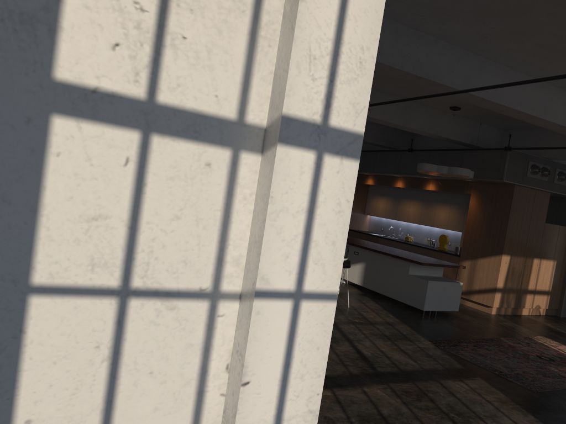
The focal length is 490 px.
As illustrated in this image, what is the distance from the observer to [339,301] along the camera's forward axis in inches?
354

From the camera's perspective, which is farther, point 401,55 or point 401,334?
point 401,334

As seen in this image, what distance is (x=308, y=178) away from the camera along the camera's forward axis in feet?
6.60

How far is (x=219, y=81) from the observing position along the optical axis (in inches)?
75.5

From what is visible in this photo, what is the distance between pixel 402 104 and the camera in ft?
31.1

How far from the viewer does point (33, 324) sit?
1.70m

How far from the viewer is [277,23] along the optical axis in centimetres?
201

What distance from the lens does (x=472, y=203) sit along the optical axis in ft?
35.4

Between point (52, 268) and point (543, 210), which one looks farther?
point (543, 210)

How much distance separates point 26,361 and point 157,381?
0.48m

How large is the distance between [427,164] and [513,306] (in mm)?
3743

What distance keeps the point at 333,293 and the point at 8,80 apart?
4.75 feet

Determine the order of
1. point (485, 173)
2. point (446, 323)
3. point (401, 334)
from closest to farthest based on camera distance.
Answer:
1. point (401, 334)
2. point (446, 323)
3. point (485, 173)

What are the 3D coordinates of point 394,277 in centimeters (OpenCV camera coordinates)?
(178, 107, 960)

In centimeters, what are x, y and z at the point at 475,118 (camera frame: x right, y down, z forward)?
(360, -218, 1026)

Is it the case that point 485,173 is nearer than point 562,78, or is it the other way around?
point 562,78

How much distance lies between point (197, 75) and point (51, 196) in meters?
0.69

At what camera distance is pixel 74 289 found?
1754mm

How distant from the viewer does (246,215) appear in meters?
2.04

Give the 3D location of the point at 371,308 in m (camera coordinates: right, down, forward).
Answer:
(1.21, 1.55, 8.81)

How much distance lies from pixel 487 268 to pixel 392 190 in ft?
14.4

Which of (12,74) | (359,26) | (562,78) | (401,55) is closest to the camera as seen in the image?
(12,74)

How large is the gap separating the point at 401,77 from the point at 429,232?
7.45 m
